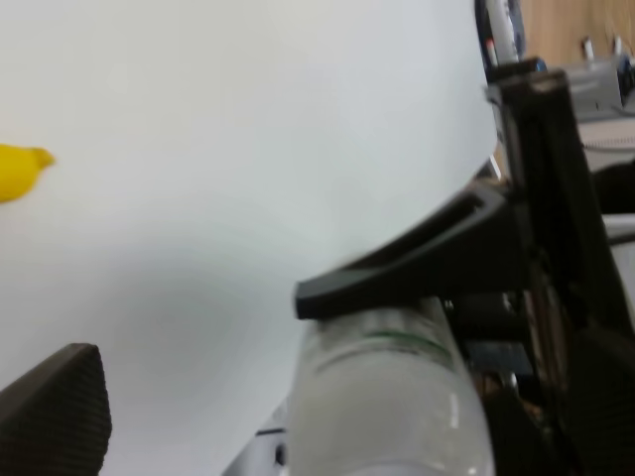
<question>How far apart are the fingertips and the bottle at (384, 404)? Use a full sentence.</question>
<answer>The gap from the gripper tips to the bottle at (384, 404) is around 1.2 inches.</answer>
